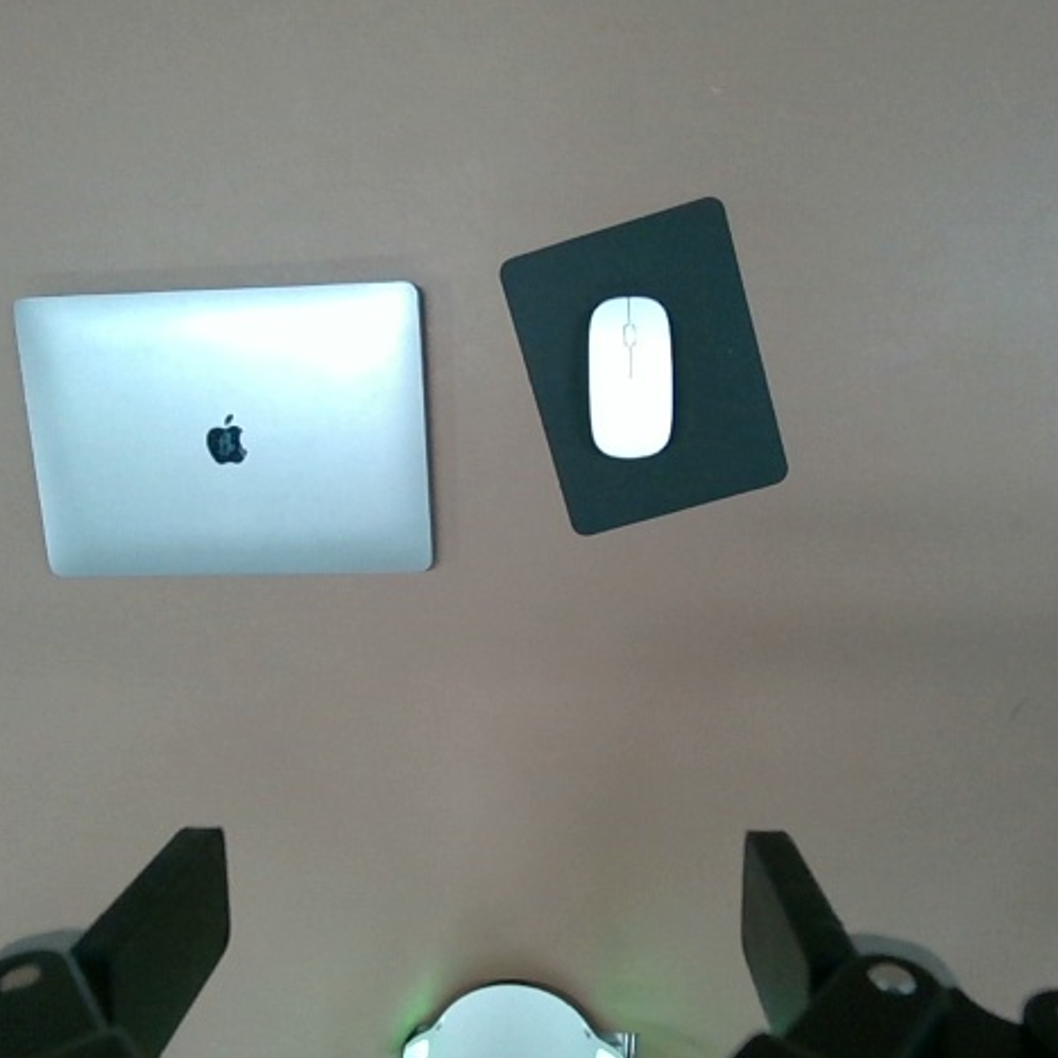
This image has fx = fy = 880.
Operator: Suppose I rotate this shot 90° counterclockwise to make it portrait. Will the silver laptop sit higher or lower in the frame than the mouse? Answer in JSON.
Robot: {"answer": "lower"}
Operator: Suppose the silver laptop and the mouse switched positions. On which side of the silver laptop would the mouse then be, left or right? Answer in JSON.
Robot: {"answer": "left"}
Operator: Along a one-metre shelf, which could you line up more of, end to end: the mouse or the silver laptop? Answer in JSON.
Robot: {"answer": "the mouse"}
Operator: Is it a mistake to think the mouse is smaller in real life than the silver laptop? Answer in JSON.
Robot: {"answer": "no"}
